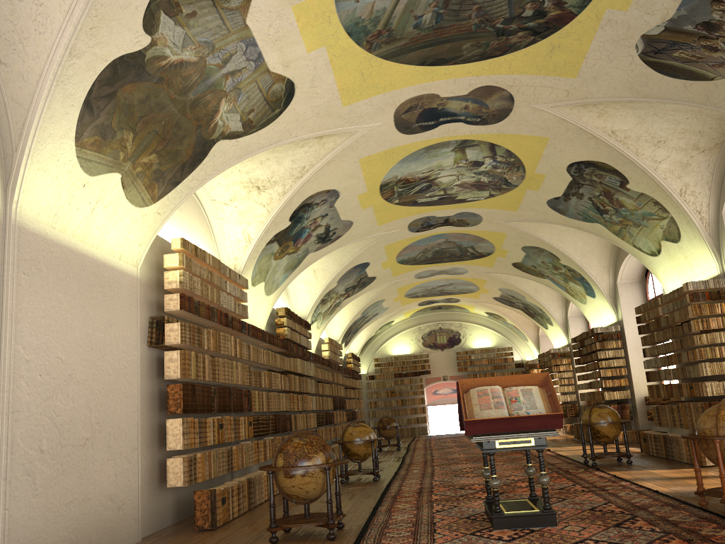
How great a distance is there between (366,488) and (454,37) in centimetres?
926

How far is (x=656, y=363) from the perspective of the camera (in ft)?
51.4

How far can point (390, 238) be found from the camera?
21.1 meters

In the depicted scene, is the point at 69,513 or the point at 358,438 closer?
the point at 69,513

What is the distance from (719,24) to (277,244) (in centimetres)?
1025

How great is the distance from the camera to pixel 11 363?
683cm

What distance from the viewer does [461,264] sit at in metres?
26.7

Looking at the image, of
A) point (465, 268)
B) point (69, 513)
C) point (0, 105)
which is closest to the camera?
point (0, 105)

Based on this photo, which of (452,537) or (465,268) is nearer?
(452,537)

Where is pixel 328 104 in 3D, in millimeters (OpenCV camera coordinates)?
(-609, -3258, 11362)

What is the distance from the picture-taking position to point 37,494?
23.2 ft

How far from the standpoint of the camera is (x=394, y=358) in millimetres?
38559

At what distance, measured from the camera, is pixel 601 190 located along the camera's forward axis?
50.7 ft

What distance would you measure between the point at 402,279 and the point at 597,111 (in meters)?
16.2

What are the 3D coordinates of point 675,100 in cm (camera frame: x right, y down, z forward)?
(542, -319, 1088)

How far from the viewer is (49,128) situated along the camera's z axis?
726 cm

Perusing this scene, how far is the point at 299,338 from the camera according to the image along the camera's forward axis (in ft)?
65.0

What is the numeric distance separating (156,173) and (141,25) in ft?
8.71

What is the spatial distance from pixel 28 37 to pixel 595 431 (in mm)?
13381

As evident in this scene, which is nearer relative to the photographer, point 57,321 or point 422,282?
point 57,321

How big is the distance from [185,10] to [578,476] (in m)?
11.0

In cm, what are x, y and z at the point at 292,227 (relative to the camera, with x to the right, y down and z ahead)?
(-174, -141, 1563)

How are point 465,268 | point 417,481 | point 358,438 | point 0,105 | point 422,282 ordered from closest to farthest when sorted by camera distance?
point 0,105 → point 417,481 → point 358,438 → point 465,268 → point 422,282
